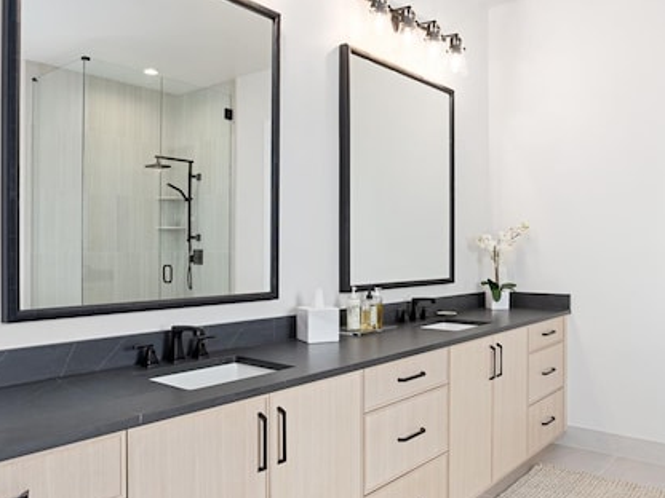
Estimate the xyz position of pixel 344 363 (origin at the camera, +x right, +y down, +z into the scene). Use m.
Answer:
(0.04, 0.36, 1.81)

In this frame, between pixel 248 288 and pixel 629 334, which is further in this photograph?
pixel 629 334

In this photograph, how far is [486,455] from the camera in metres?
2.48

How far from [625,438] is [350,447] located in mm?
2158

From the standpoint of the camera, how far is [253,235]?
223cm

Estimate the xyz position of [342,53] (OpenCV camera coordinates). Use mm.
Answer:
(55, -851, 2646)

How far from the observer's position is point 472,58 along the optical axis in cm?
361

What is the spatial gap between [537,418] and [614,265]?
1.00 m

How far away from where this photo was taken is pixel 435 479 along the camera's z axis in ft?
7.08

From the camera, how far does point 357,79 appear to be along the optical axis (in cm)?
272

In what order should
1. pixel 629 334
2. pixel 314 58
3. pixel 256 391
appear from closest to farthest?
pixel 256 391 < pixel 314 58 < pixel 629 334

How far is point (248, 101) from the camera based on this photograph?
2.24 m

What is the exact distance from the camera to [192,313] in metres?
2.05

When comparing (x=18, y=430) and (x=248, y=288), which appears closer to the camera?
(x=18, y=430)

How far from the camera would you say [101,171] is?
5.99 ft

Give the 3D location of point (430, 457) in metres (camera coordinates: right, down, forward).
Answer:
(0.37, 0.80, 2.14)

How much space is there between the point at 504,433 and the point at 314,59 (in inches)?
74.0

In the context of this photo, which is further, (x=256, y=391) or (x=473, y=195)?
(x=473, y=195)

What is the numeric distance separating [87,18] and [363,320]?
4.75 ft

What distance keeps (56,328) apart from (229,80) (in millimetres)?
1033

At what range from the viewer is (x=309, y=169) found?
249 centimetres

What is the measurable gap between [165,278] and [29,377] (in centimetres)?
49

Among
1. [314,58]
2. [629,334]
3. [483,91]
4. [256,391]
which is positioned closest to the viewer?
[256,391]
